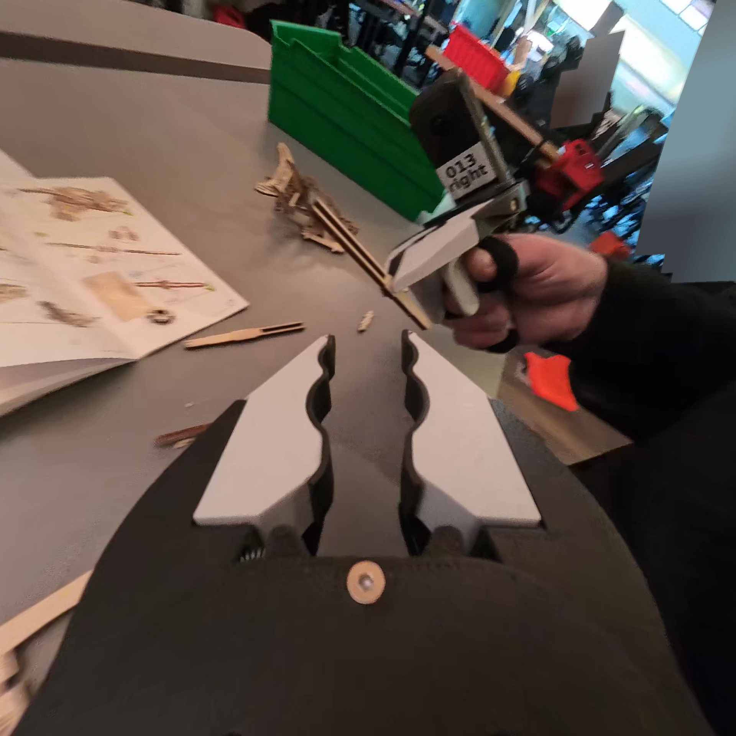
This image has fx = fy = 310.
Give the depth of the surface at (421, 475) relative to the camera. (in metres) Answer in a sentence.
The surface at (421, 475) is at a depth of 0.071 m.
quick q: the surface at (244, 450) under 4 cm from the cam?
No.
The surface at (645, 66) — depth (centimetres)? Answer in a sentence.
The surface at (645, 66) has a depth from the camera of 403.0 cm.
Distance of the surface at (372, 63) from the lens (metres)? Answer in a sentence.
In camera coordinates, the surface at (372, 63) has a depth of 0.517 m.
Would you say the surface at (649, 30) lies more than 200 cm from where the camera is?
Yes.
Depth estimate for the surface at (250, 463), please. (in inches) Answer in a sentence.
In this image, the depth of the surface at (250, 463) is roughly 2.9 in.
